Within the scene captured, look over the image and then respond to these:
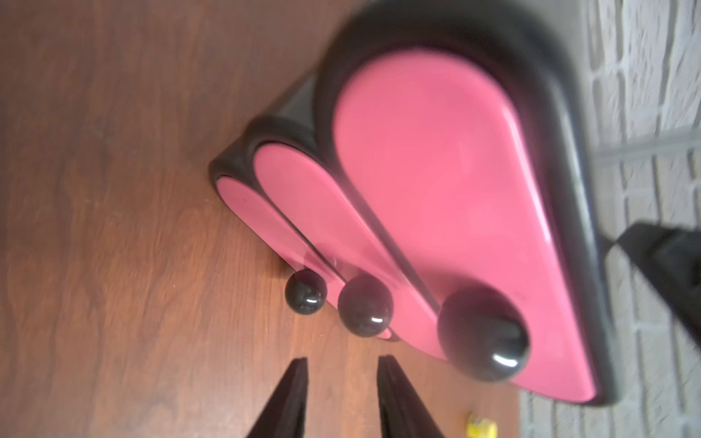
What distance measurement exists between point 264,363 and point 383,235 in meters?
0.153

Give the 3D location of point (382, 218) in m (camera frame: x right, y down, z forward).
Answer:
(0.013, -0.002, 0.090)

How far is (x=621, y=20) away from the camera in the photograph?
327 mm

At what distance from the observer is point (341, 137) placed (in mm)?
71

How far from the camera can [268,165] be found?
104 millimetres

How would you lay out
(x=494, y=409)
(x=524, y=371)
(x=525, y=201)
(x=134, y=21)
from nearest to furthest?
(x=525, y=201) → (x=524, y=371) → (x=134, y=21) → (x=494, y=409)

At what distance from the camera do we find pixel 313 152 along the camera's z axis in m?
0.083

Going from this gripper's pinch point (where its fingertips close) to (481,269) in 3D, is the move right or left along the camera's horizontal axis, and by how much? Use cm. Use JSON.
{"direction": "right", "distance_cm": 4.5}

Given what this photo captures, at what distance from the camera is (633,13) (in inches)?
12.52

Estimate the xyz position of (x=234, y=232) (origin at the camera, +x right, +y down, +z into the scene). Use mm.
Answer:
(-81, 6, 179)

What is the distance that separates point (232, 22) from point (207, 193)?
0.414 feet

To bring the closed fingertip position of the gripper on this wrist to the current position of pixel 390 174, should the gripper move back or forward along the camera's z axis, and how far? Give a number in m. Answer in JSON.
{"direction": "back", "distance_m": 0.024}

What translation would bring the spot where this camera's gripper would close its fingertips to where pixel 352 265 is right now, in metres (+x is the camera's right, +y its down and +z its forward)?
(0.003, -0.028, 0.041)

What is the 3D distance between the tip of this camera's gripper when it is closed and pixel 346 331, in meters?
0.156

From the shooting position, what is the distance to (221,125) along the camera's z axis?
177mm

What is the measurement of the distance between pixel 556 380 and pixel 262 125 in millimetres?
163

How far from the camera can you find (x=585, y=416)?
0.537 m

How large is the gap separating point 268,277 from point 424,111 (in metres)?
0.171

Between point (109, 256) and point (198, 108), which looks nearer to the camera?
point (109, 256)

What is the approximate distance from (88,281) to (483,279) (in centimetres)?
18.9

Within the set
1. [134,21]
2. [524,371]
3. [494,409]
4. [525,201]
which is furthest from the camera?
[494,409]

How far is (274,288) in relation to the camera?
0.196 metres

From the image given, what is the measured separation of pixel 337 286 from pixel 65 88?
0.183 m

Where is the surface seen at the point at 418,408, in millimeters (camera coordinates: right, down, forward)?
(19, 45, 64)

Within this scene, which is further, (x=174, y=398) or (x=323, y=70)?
(x=174, y=398)

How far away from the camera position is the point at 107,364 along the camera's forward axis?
0.434 ft

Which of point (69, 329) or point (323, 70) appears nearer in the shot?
point (323, 70)
